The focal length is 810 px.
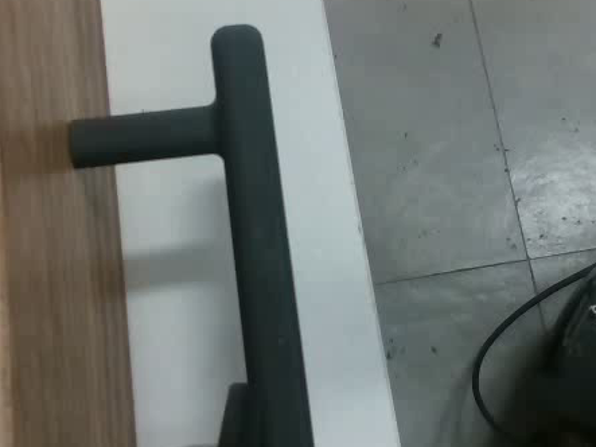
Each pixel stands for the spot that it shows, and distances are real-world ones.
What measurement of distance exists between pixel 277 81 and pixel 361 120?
62.2 centimetres

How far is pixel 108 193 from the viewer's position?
0.890 feet

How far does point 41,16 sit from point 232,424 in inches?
5.09

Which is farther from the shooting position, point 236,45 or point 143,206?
point 143,206

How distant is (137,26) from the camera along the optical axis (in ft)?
1.004

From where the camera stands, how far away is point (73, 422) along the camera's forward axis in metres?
0.197

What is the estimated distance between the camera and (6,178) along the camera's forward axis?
175 mm

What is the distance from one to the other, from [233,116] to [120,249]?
0.079m

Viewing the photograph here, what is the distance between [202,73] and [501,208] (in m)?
0.630

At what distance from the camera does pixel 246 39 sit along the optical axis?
233 millimetres

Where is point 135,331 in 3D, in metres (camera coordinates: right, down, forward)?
(-0.056, 0.037, 0.279)

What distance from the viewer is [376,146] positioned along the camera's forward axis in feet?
2.958

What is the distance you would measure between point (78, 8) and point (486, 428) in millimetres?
661

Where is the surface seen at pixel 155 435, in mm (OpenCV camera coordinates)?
(-47, 71, 269)

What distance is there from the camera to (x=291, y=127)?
0.293 m

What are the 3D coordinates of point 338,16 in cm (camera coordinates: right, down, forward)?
(4.6, -23.7, 94.8)

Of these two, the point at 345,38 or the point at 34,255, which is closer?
the point at 34,255

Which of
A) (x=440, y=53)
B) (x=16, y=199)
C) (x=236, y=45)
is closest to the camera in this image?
(x=16, y=199)

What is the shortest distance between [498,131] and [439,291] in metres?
0.194

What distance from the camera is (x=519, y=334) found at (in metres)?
0.836

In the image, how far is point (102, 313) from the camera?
24.2 cm

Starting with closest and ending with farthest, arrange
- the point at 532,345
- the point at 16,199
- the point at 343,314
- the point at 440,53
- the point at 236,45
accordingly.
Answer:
the point at 16,199, the point at 236,45, the point at 343,314, the point at 532,345, the point at 440,53

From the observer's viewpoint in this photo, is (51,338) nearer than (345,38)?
Yes
